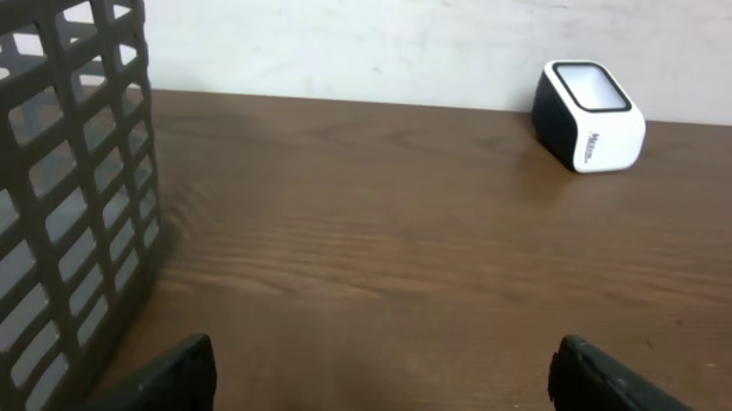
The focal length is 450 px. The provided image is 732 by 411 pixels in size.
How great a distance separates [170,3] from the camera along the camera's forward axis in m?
0.547

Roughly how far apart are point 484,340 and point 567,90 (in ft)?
1.028

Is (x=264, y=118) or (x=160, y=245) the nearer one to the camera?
(x=160, y=245)

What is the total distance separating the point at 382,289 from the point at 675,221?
0.306m

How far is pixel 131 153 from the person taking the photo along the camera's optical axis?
24.9 cm

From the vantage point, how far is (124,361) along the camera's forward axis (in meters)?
0.276

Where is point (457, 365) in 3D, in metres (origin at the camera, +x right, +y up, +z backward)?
(0.058, -0.102, -0.284)

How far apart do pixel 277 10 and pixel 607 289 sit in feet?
1.545

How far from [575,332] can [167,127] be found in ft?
1.527

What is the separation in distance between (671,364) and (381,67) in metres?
0.451

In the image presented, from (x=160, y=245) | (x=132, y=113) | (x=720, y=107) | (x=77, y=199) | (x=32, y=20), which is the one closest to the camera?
(x=32, y=20)

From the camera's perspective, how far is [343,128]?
21.42 inches

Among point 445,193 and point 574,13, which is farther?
point 574,13

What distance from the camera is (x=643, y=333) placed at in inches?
12.24

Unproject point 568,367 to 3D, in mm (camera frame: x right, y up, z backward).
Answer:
(40, -32, -86)

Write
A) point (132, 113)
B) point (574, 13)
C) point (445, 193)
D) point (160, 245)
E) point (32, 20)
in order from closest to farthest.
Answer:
point (32, 20) < point (132, 113) < point (160, 245) < point (445, 193) < point (574, 13)

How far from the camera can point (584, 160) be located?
473 mm

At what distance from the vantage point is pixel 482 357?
0.290 meters

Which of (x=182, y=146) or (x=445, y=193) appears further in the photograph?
(x=182, y=146)

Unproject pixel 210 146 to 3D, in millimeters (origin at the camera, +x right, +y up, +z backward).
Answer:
(-168, 64, -492)

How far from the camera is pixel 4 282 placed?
173 mm

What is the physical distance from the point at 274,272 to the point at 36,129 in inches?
7.55

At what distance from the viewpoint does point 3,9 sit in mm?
152
